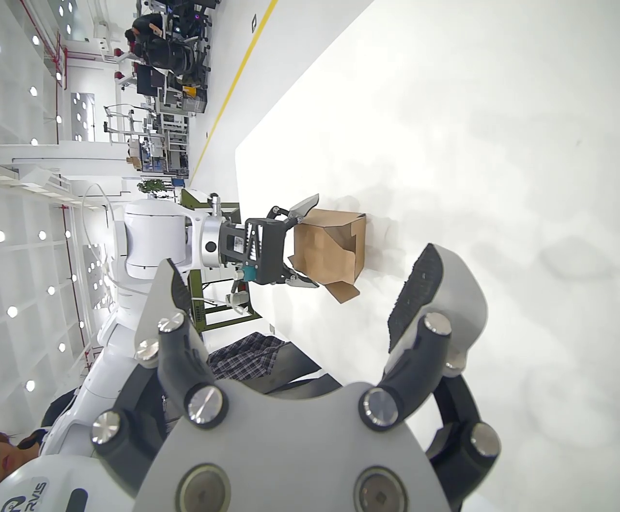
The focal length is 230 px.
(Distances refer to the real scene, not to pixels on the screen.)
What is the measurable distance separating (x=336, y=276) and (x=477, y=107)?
0.754 feet

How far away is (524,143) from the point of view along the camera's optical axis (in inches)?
6.74

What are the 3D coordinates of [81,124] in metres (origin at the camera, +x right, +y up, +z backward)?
(-4.866, 2.741, -4.894)

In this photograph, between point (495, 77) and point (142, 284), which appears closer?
point (495, 77)

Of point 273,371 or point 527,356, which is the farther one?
point 273,371

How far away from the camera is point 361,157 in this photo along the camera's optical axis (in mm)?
330

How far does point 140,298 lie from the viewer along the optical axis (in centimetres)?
34.0

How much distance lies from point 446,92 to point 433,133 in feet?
0.125

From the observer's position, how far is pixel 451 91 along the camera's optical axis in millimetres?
212

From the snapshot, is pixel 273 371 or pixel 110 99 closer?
pixel 273 371

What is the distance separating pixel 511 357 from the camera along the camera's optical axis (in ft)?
0.653

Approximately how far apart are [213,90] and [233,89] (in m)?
1.072

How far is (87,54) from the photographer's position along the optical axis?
458.5 cm

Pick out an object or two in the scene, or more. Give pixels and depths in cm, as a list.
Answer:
- carton (329, 251): 30.6 cm

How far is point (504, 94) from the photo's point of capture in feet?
0.578

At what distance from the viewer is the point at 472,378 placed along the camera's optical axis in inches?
9.22

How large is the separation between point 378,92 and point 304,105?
185 mm

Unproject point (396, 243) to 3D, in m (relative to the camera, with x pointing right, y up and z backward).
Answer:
(0.125, 0.005, -0.298)
